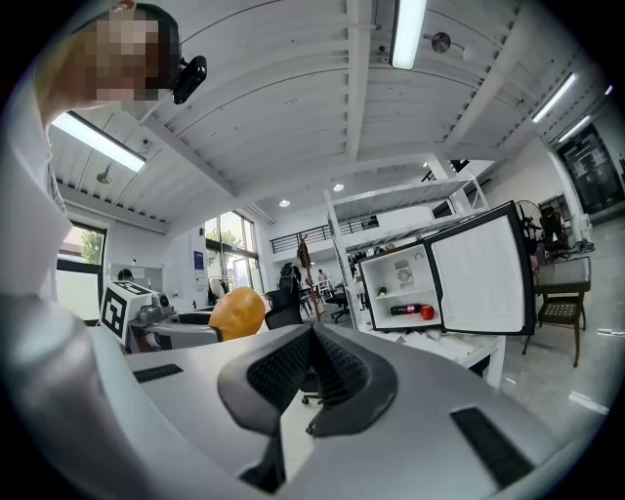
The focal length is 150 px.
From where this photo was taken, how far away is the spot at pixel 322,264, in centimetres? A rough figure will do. Its depth is about 676 centimetres.
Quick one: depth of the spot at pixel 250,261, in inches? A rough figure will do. About 239 inches from the camera.
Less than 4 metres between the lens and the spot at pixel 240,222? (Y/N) N
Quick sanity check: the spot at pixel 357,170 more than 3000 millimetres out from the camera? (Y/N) N
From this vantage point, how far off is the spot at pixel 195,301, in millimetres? I'd say 2738 millimetres.
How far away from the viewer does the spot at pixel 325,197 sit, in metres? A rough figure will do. The camera is 1.37 metres from the spot at pixel 325,197.
